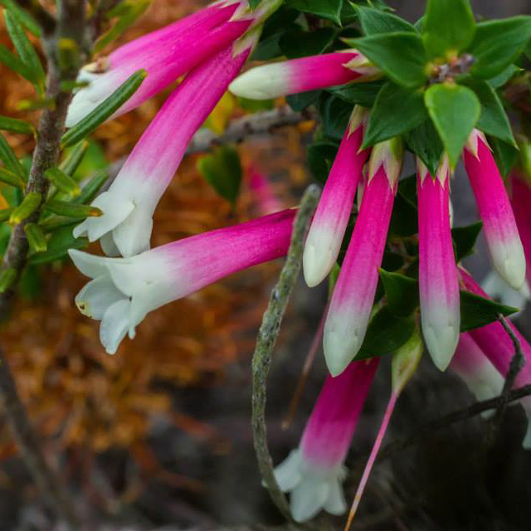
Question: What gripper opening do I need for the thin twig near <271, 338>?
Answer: 0.2 cm

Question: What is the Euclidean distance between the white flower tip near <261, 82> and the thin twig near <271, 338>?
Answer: 2.6 cm

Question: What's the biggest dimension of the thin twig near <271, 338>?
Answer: 3.2 cm

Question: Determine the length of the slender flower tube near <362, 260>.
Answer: 2.5 cm

